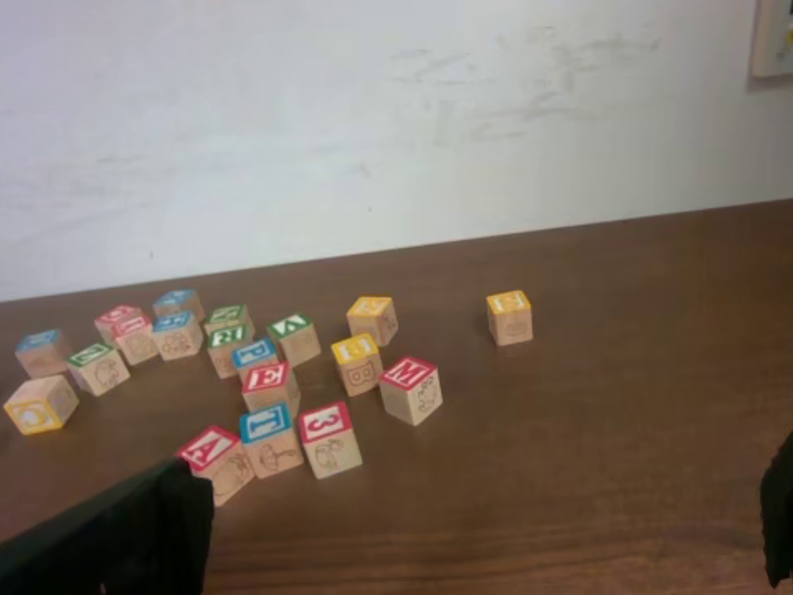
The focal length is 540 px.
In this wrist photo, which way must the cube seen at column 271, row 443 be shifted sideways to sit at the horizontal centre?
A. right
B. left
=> A.
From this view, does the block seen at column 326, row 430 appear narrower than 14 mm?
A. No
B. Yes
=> A.
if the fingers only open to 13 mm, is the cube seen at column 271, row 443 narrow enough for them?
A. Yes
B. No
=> B.
